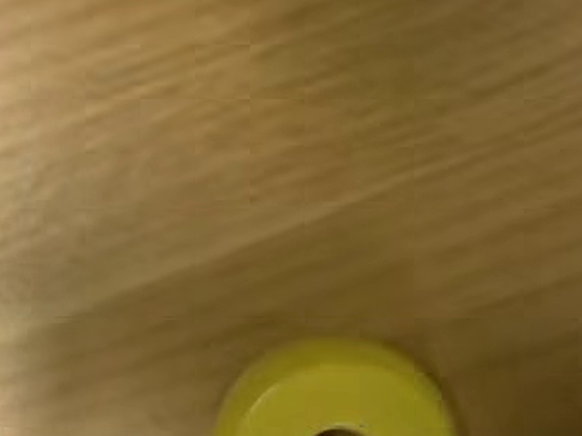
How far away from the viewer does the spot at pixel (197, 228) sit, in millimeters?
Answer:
140
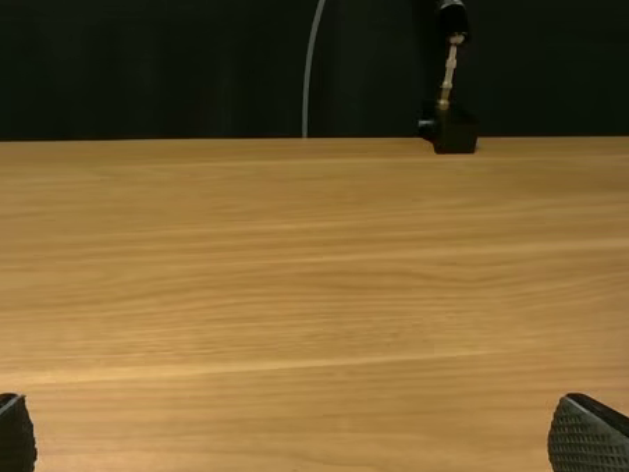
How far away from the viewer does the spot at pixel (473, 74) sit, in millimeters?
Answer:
694
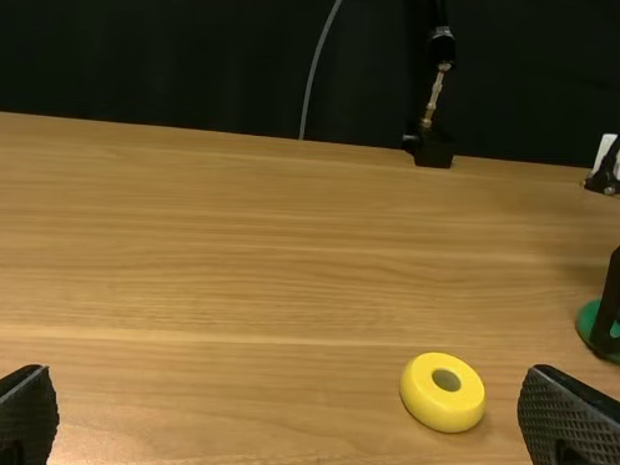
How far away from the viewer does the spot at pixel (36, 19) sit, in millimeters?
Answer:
552
